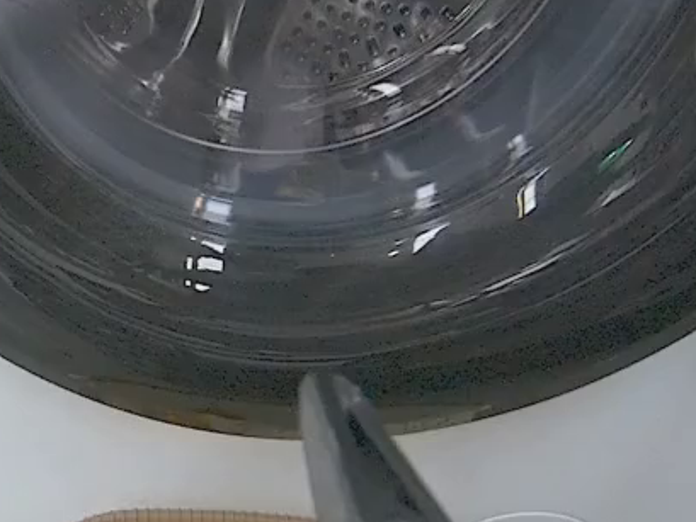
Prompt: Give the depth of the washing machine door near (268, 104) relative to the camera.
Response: 16.6 in or so.

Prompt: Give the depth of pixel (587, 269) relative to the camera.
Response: 15.4 in or so.

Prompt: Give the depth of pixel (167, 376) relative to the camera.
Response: 15.7 in or so.

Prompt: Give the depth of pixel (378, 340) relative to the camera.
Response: 15.6 in or so.

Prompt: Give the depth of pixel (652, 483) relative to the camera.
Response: 21.0 in or so.

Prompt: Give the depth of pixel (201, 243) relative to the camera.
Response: 16.0 in or so.

